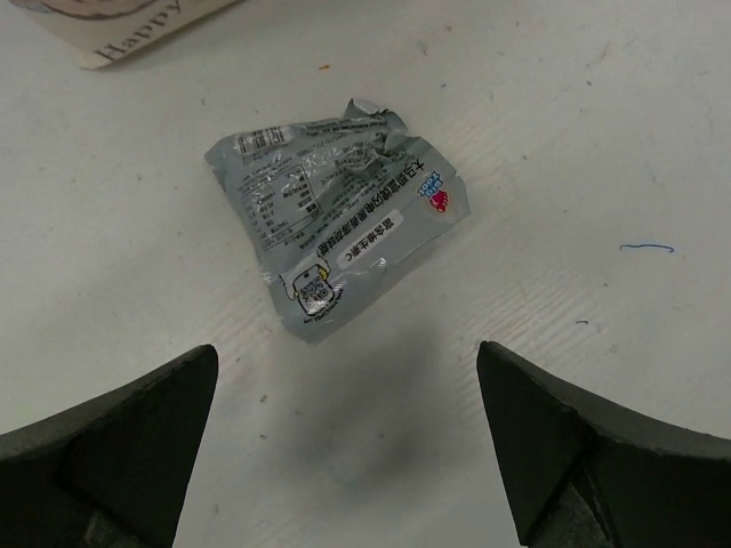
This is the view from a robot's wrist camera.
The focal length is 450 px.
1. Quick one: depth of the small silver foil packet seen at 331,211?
~17.9 cm
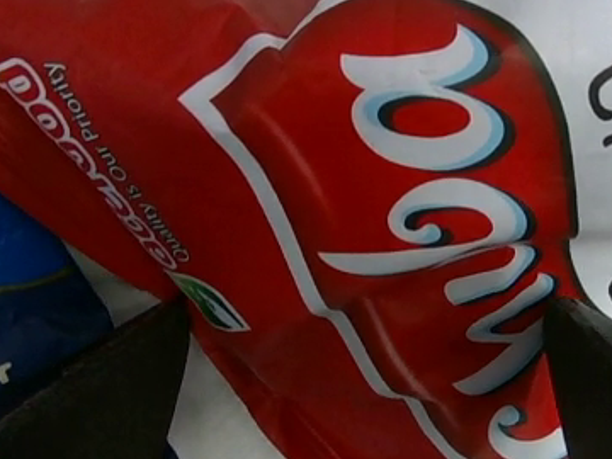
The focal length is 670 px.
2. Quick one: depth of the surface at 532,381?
~13.9 cm
